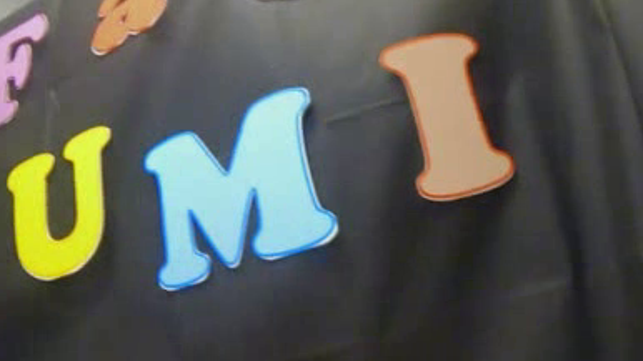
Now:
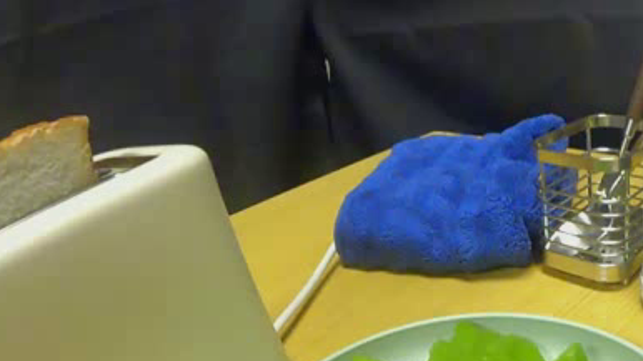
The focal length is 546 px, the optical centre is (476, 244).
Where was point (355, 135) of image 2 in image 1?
hidden
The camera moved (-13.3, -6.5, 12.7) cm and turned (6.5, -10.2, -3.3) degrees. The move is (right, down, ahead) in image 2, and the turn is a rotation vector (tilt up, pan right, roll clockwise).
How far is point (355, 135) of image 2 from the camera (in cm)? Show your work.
In image 1: hidden, so can't triangulate
Depth ≈ 106.3 cm
